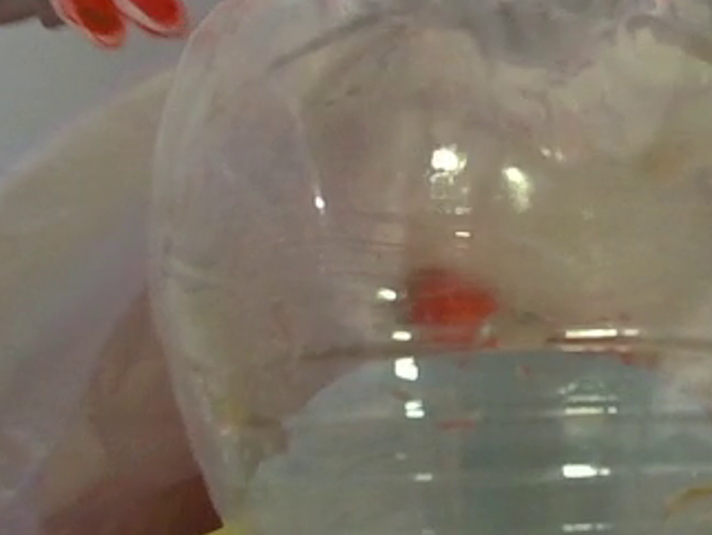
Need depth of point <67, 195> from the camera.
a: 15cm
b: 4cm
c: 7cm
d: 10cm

a

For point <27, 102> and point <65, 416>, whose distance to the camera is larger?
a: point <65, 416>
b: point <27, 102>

b

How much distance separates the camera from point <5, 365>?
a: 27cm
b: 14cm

b

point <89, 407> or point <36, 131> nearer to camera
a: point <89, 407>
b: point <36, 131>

a

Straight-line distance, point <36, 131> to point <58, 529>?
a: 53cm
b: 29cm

b

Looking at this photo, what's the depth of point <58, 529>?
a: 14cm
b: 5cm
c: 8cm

a

